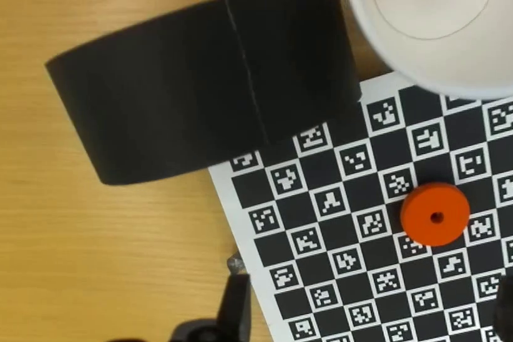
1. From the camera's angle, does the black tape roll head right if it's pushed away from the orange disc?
no
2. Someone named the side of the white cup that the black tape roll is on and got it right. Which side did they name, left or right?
left
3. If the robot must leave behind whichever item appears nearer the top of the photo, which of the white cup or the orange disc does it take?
the orange disc
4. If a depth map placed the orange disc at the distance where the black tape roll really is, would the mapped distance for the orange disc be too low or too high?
too low
